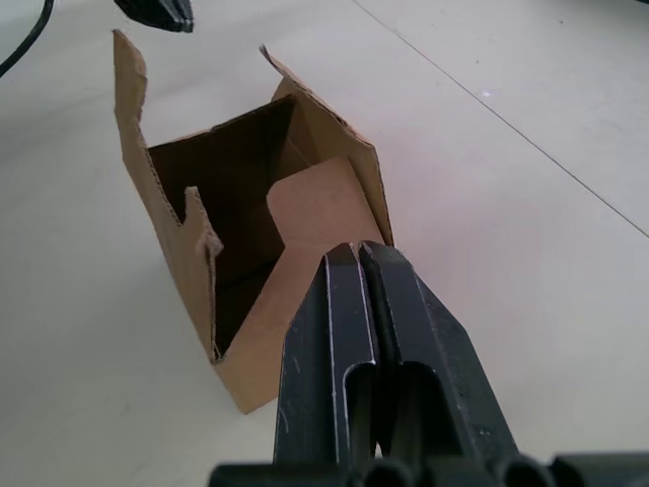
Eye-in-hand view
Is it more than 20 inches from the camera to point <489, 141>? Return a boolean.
False

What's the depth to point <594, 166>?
26.5 centimeters.

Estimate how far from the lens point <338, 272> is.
7.4 centimeters.

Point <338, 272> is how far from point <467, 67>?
32.3 centimeters.

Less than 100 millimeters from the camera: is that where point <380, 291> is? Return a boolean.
True

